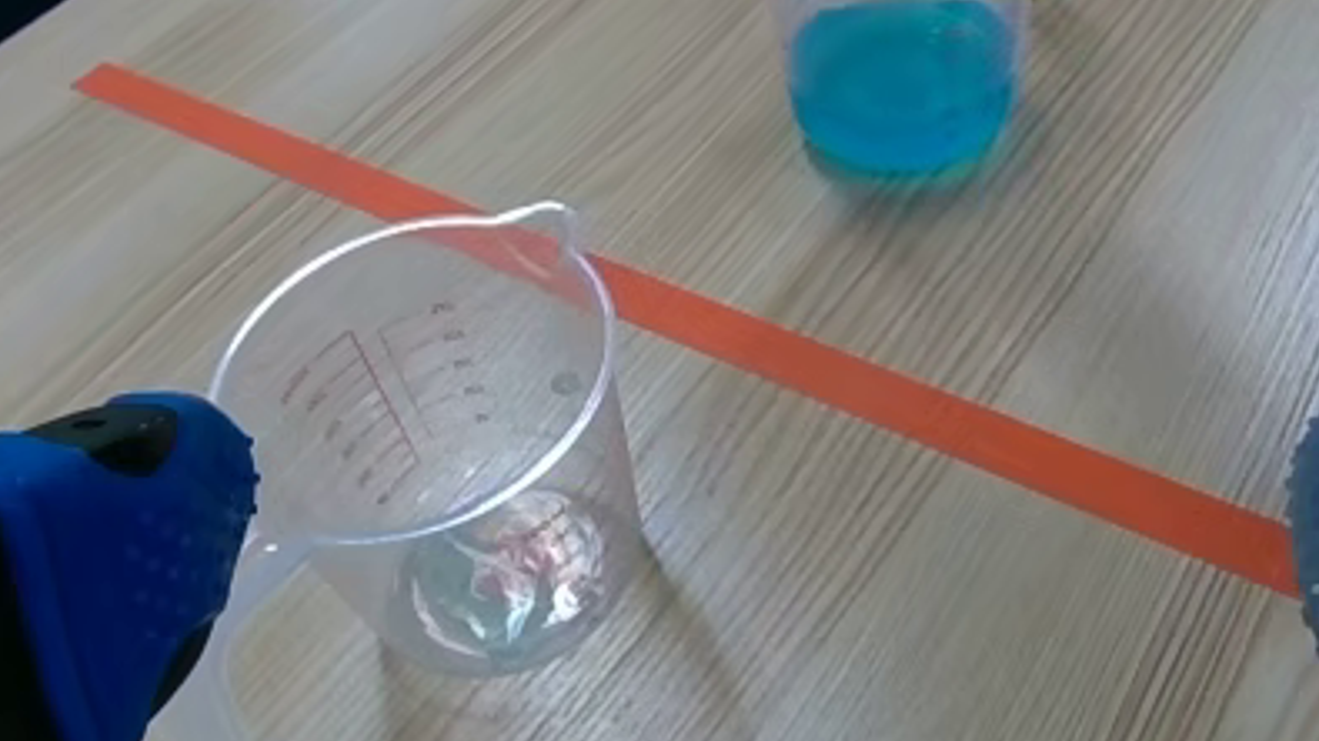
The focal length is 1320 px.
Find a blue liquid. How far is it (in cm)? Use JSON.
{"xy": [899, 78], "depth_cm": 40.0}
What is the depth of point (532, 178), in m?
0.469
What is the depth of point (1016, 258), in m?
0.406
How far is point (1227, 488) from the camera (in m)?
0.340
